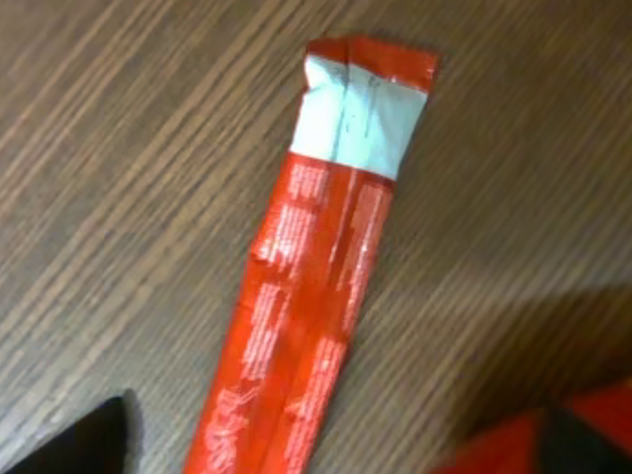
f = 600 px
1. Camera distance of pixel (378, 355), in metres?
I'd estimate 0.15 metres.
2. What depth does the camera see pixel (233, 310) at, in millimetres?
It's 154 millimetres away.
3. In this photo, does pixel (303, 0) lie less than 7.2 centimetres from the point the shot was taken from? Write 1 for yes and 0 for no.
0
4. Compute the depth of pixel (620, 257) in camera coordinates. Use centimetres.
That's 15 centimetres.
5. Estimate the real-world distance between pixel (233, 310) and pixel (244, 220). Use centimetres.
Approximately 2 centimetres.
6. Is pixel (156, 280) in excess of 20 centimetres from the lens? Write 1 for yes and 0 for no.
0
